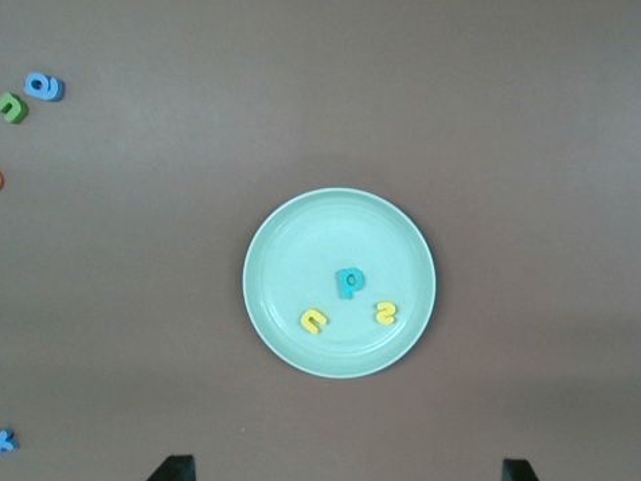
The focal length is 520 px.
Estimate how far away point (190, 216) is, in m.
0.553
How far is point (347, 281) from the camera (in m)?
0.551
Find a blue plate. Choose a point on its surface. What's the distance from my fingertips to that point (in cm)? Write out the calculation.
Where the fingertips would meet: at (353, 470), depth ≈ 16.4 cm
Blue plate: at (337, 282), depth ≈ 55.4 cm
Forward = object depth − fingertip depth = 55.4 − 16.4 = 39.0 cm
Right of the fingertips ≈ -4.2 cm
Down from the fingertips ≈ -5.8 cm
Total distance = √(forward² + right² + down²) = √(39.0² + (-4.2)² + (-5.8)²) = 39.7 cm
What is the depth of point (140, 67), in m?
0.530
